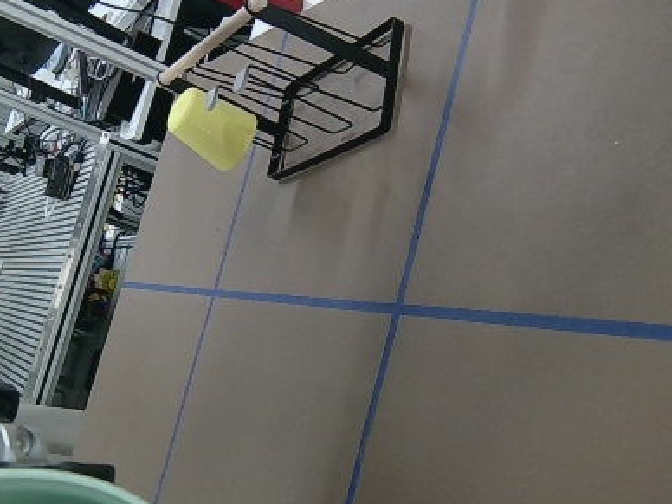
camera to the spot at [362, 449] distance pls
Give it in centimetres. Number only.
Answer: 71.1
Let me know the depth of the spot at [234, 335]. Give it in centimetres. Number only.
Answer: 98.5
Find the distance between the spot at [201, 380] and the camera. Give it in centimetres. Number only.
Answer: 102.1
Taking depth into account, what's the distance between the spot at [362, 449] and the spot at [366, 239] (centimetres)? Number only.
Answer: 21.1
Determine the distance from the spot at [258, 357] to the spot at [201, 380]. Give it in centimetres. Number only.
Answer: 14.4
